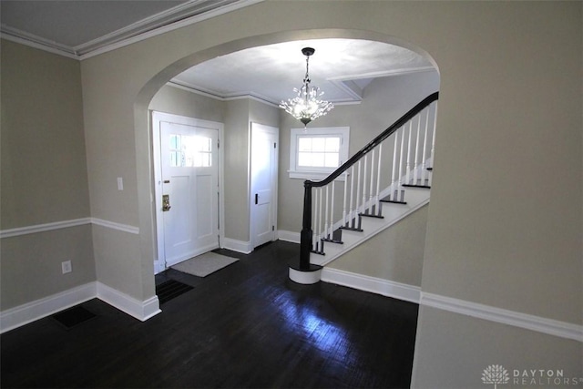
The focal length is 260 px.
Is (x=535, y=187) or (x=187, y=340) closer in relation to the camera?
(x=535, y=187)

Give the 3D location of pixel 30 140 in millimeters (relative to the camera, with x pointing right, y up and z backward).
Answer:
(-2365, 487, -2328)

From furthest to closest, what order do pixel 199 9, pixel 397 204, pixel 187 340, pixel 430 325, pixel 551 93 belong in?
pixel 397 204 → pixel 187 340 → pixel 199 9 → pixel 430 325 → pixel 551 93

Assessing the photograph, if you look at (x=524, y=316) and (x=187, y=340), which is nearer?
(x=524, y=316)

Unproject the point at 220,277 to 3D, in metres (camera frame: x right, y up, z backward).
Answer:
(-0.93, -1.09, -3.38)

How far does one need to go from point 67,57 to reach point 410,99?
13.8 ft

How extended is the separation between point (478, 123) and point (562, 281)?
2.50 feet

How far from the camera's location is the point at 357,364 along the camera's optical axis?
6.50ft

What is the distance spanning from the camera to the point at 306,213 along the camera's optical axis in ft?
11.1

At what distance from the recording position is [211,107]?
4.05 metres

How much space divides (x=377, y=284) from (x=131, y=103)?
321 cm

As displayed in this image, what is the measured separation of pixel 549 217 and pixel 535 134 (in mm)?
357

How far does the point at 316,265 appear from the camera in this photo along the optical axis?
3.43 m

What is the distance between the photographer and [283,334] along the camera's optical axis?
2301 mm

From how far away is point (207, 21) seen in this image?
180cm

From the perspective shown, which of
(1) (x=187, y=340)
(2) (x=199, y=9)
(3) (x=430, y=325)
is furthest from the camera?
(1) (x=187, y=340)

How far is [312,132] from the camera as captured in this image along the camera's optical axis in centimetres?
464

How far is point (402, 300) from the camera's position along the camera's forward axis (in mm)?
2967

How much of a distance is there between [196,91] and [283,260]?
112 inches

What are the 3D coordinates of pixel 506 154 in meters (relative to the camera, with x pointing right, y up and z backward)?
(0.96, 0.18, -1.14)

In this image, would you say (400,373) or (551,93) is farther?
(400,373)

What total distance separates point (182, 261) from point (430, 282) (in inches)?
136

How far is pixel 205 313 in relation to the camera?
2584 mm
